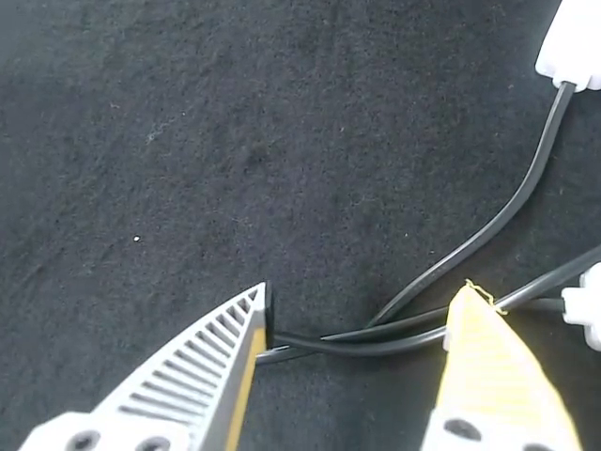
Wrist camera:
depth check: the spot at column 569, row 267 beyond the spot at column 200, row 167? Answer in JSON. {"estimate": false}
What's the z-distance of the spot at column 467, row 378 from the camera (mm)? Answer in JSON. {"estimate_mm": 89}
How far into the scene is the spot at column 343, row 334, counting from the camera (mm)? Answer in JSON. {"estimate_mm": 164}
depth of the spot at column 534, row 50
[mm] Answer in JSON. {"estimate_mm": 185}
